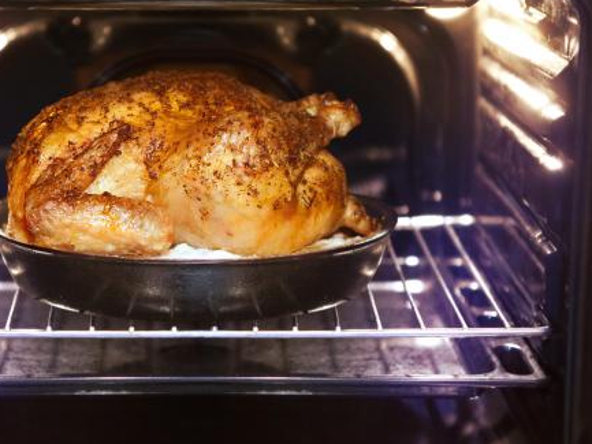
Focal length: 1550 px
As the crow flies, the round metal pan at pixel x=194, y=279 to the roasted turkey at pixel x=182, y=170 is 9 centimeters.
